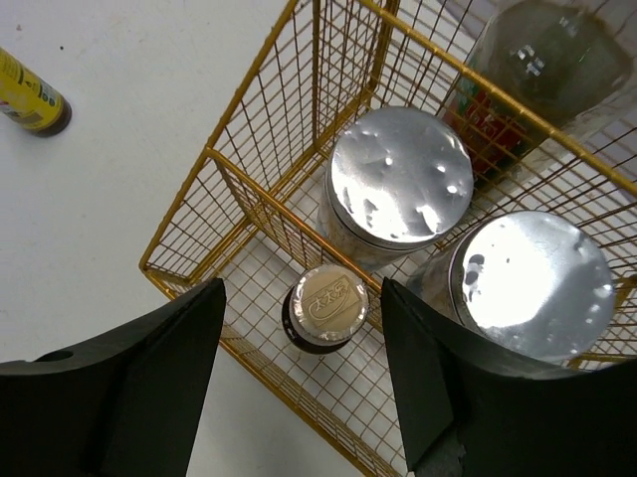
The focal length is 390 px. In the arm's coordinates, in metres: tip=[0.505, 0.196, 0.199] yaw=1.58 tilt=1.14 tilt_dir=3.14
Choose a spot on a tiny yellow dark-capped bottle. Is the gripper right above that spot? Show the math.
Tiny yellow dark-capped bottle: pixel (30, 101)
Spot straight below the gripper: (302, 287)
Gap right in the picture ~ -0.230 m
Gap up in the picture ~ 0.171 m
Picture right, in the arm's axes = (cos(yaw), sin(yaw)) = (cos(1.58), sin(1.58)) = (-0.009, 1.000)
Picture up, in the arm's axes = (-sin(yaw), cos(yaw)) = (-1.000, -0.009)
Move = gap right * picture right + gap up * picture up = -0.230 * (-0.009, 1.000) + 0.171 * (-1.000, -0.009) = (-0.169, -0.232) m
Target = tip + move = (0.505, 0.196) + (-0.169, -0.232) = (0.336, -0.036) m
Distance to move = sqrt((-0.169)**2 + (-0.232)**2) = 0.287 m
Lined up (within 0.02 m)? 0.287 >= 0.02, so no
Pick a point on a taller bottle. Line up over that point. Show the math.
Taller bottle: pixel (560, 55)
Spot straight below the gripper: (302, 287)
Gap right in the picture ~ 0.091 m
Gap up in the picture ~ 0.077 m
Picture right, in the arm's axes = (cos(yaw), sin(yaw)) = (cos(1.58), sin(1.58)) = (-0.009, 1.000)
Picture up, in the arm's axes = (-sin(yaw), cos(yaw)) = (-1.000, -0.009)
Move = gap right * picture right + gap up * picture up = 0.091 * (-0.009, 1.000) + 0.077 * (-1.000, -0.009) = (-0.078, 0.090) m
Target = tip + move = (0.505, 0.196) + (-0.078, 0.090) = (0.427, 0.286) m
Distance to move = sqrt((-0.078)**2 + 0.090**2) = 0.119 m
Lined up before the move (within 0.02 m)? 0.119 >= 0.02, so no
